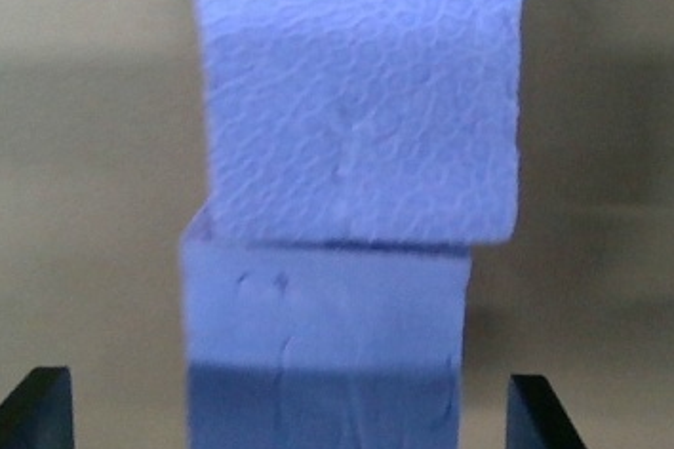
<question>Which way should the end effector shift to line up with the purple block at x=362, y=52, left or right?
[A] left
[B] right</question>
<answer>B</answer>
